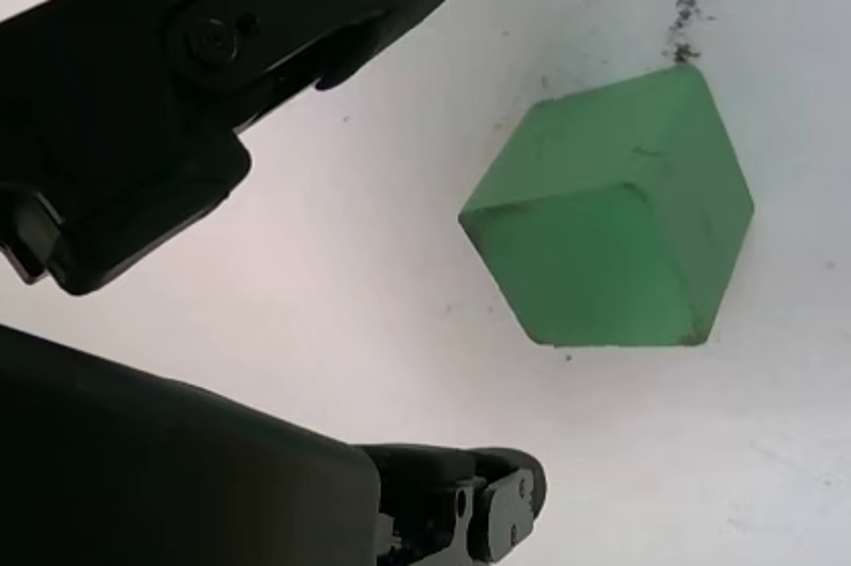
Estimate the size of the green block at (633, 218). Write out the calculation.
Physical size ≈ 6.9 cm
Edge pixels: (482, 261), (747, 187)
Size in the image = √((747 - 482)² + (261 - 187)²) = 275 px
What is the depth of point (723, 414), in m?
0.27
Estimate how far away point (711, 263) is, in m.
0.19
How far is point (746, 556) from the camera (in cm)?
31.3
